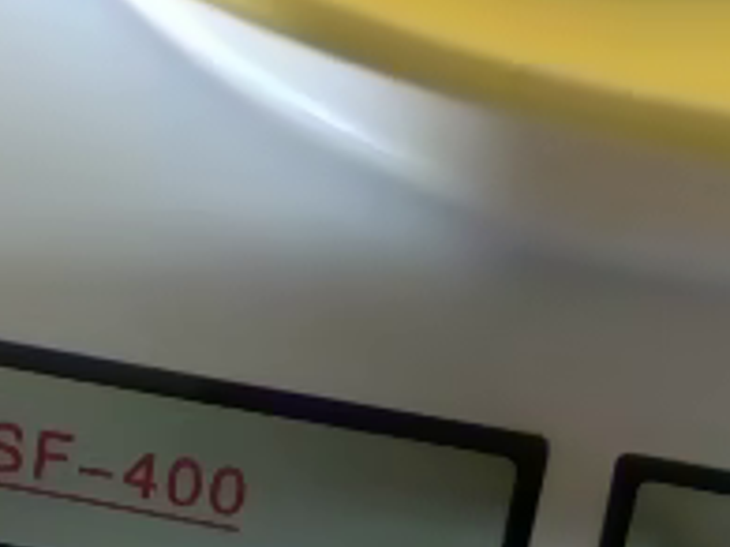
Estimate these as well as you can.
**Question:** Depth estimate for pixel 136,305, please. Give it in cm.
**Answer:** I'd estimate 9.9cm.

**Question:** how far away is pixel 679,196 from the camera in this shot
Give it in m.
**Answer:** I'd estimate 0.095m.

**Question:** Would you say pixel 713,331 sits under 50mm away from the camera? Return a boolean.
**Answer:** False

